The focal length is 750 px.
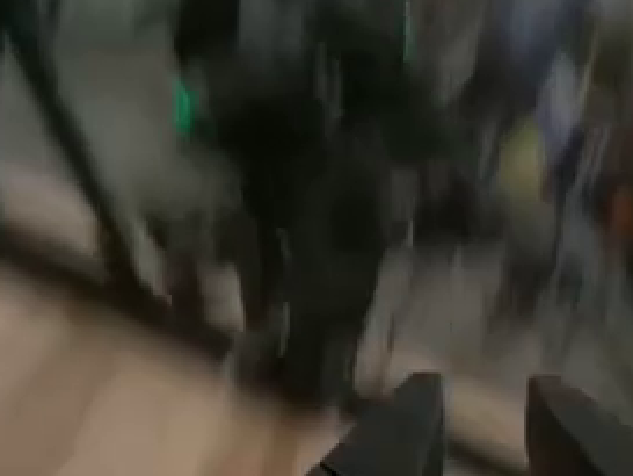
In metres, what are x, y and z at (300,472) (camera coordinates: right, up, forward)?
(-0.012, -0.201, 0.648)

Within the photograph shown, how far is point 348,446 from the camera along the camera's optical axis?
80 millimetres

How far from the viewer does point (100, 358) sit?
0.679m

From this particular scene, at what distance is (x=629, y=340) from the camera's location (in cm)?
355.1

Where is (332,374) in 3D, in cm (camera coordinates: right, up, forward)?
(1.8, -13.6, 74.8)

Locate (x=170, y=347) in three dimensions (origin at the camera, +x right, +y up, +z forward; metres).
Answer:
(-0.136, -0.105, 0.739)

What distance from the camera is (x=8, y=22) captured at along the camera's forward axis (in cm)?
68.3

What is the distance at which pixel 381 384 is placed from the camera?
2.615 feet

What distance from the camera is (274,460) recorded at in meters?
0.648

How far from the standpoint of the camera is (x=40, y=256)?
757mm

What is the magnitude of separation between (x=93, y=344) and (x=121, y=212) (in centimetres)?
12.7

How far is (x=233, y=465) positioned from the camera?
0.623m

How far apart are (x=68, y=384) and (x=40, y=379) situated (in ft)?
0.071

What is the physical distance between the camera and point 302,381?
0.750m
